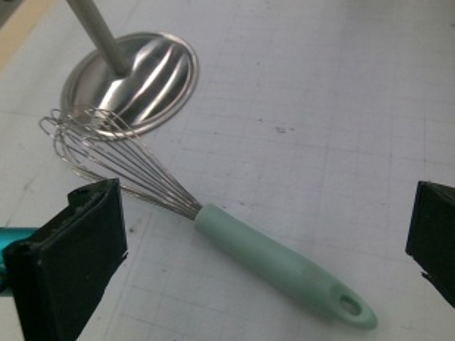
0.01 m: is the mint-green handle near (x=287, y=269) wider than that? Yep.
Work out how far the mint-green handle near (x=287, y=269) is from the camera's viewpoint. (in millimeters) 197
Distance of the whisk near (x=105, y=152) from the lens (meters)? 0.292
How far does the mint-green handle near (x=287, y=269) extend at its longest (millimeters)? 126
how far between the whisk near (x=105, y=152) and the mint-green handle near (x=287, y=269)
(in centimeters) 19.5
